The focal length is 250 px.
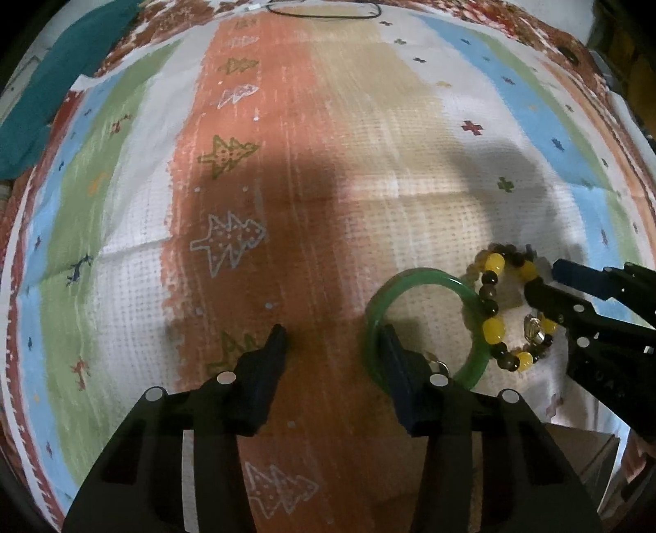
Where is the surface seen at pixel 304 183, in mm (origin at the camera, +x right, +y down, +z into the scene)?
(-16, -50, 138)

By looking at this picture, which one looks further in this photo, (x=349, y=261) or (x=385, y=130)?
(x=385, y=130)

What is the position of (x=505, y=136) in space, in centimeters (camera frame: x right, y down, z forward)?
(15.4, -11.9, 16.1)

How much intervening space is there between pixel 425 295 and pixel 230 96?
0.209 metres

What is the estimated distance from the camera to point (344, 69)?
0.174m

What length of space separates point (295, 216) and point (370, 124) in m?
0.089

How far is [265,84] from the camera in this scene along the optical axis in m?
0.165

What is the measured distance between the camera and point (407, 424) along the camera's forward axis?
0.210 feet

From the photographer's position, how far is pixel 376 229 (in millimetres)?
133

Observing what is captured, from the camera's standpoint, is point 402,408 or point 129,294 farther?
point 129,294

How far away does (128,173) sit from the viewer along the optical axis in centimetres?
13.9

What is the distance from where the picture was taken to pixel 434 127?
157mm

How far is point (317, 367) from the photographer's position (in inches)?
4.44

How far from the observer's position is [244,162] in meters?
0.141

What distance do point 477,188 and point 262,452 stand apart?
0.202 meters

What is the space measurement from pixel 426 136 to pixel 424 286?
0.361ft

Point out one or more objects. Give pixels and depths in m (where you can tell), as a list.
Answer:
- beaded bracelet (506, 310)
- cord (323, 17)
- bangle (426, 324)
- striped cloth (368, 143): 0.149 m
